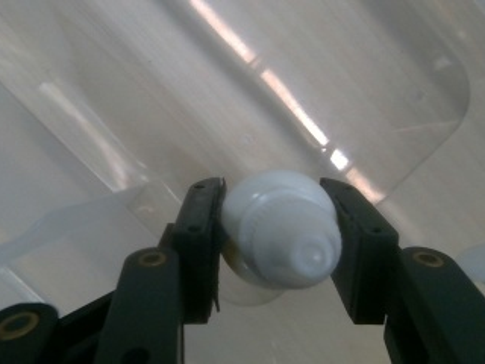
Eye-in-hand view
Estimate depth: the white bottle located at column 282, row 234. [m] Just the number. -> 0.072
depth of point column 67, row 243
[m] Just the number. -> 0.176
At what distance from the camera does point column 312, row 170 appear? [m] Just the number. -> 0.177
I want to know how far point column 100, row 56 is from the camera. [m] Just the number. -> 0.166
